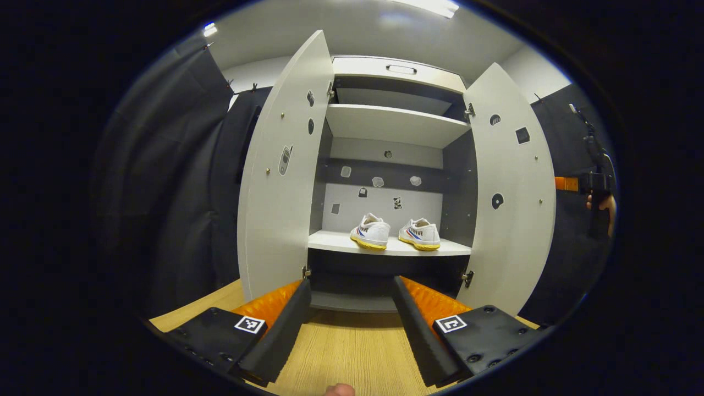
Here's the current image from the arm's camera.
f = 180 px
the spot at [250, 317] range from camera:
7.0 centimetres
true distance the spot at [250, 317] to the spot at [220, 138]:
105.3 centimetres
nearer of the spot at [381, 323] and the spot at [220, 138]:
The spot at [381, 323]
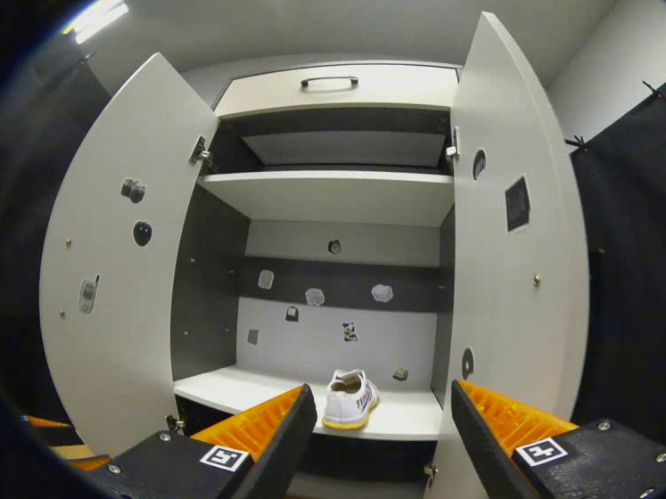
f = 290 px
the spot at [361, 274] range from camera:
70.6 centimetres
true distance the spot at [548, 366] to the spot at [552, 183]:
12.6 centimetres
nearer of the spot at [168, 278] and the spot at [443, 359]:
The spot at [168, 278]
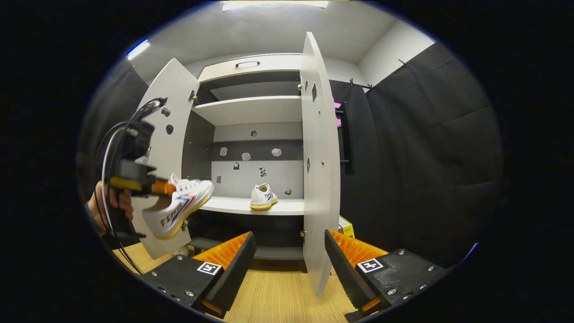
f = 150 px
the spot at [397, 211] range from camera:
68.1 centimetres
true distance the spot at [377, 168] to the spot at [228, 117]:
97.8 centimetres
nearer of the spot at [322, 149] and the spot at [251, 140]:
The spot at [322, 149]
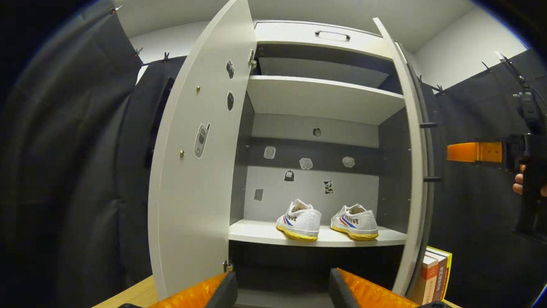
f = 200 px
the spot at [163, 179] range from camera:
16.4 centimetres
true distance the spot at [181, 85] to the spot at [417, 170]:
45.4 centimetres
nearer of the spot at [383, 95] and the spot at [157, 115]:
The spot at [383, 95]
